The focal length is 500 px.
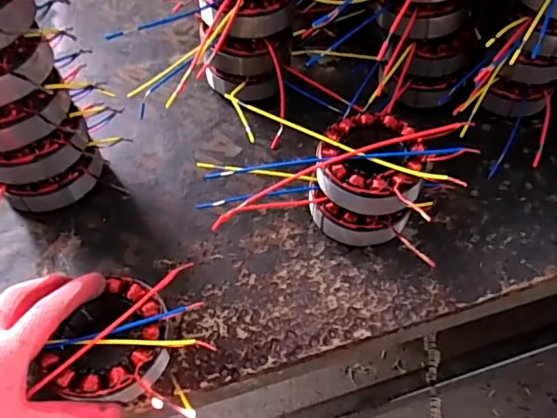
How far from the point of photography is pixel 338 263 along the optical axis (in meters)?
0.418

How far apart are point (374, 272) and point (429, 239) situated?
2.34 inches

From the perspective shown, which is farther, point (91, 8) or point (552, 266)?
point (91, 8)

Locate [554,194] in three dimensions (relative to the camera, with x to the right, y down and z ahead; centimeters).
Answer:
(25.6, -1.3, 44.9)

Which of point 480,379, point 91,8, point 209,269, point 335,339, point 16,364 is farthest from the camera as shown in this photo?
point 480,379

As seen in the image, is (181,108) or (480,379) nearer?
(181,108)

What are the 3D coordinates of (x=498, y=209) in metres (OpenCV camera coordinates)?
(0.198, 0.001, 0.441)

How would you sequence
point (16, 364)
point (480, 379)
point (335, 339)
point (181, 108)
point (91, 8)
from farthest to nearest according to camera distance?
point (480, 379) → point (91, 8) → point (181, 108) → point (335, 339) → point (16, 364)

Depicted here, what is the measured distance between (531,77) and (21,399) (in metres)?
0.484

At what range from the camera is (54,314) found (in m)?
0.328

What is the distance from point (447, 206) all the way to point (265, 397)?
0.578 meters

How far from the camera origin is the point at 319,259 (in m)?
0.421

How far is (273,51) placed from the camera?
470 millimetres

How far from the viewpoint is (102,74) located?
1.816 ft

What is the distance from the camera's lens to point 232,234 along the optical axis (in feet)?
1.436

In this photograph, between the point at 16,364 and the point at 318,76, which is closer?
the point at 16,364

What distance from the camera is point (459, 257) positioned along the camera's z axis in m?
0.417

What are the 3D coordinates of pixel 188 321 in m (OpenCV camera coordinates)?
(-0.069, 0.087, 0.395)

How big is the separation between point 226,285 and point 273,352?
0.068m

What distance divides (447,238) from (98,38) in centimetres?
43.5

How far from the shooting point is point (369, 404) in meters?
0.740

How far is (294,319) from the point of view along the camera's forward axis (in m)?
0.392

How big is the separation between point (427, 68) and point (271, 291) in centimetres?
25.5
